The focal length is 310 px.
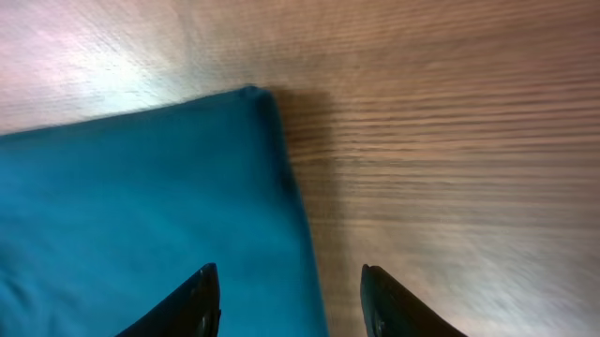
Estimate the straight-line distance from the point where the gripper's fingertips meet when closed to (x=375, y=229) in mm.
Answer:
71

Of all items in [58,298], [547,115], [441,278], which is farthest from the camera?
[58,298]

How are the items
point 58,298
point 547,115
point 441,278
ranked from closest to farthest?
1. point 547,115
2. point 441,278
3. point 58,298

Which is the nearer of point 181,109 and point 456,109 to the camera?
point 456,109

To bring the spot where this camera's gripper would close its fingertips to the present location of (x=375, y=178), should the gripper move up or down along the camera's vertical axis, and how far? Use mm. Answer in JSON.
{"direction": "up", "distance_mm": 30}

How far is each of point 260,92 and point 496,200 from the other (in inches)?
4.81

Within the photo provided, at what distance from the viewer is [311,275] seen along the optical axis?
16.5 centimetres

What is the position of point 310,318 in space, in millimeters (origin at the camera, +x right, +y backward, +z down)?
(8, -171, 85)

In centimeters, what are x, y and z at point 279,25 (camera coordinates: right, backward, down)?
(-0.8, -14.2, -6.7)

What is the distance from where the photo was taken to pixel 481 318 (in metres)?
0.152

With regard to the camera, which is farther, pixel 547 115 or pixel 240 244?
pixel 240 244

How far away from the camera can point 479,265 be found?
146 mm

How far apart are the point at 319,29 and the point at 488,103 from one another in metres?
0.082

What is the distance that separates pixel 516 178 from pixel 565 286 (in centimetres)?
5.8

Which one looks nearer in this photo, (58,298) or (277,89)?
(277,89)

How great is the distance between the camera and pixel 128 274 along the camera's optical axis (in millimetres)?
191

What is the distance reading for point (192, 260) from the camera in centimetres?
17.8

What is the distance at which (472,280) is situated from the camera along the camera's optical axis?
14.9cm

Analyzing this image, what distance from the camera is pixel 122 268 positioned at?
0.191 metres

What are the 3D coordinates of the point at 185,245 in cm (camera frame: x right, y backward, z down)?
(-6.5, -17.7, 4.6)

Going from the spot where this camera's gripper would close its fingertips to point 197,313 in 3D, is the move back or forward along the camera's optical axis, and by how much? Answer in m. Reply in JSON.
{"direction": "back", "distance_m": 0.022}

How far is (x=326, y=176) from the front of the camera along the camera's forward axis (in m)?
0.152

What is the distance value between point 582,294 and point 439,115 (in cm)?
10.7

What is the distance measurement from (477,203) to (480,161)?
0.79 inches

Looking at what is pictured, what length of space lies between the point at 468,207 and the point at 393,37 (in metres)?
0.085

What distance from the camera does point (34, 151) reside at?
184 mm

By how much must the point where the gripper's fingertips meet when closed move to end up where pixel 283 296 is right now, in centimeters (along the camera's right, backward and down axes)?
(-0.8, -7.6, 3.8)
